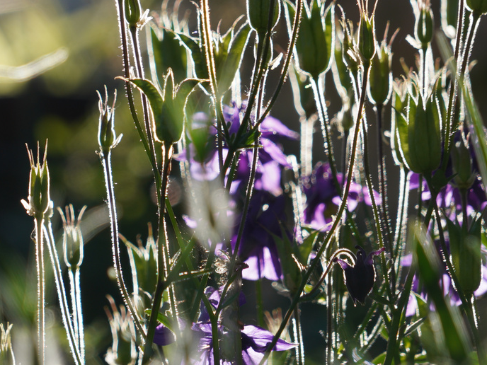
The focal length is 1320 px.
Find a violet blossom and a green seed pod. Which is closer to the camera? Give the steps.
Violet blossom: at (228, 346), depth ≈ 39.4 cm
Green seed pod: at (420, 131), depth ≈ 35.4 cm
Compare the depths: 35.4 < 39.4
Answer: green seed pod
